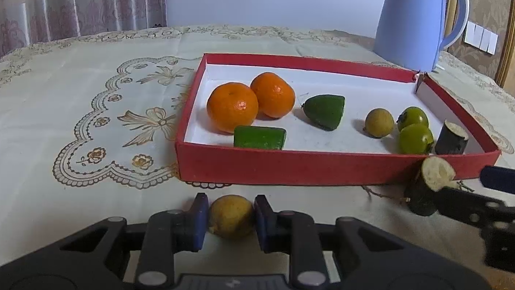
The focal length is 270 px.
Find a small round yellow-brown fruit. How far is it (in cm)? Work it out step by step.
Pixel: (232, 216)
Endpoints: (230, 194), (230, 239)
Apparent size = 239 − 194 = 45 px
Actual size ≈ 2.5 cm
Depth = focal length × actual size ÷ apparent size = 270 × 2.5 ÷ 45 = 15.0 cm
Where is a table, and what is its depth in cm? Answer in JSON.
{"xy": [39, 130], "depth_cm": 23.4}
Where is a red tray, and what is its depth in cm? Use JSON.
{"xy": [276, 168], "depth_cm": 17.7}
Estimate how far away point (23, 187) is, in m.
0.17
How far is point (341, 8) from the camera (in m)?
0.99
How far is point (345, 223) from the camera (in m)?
0.09
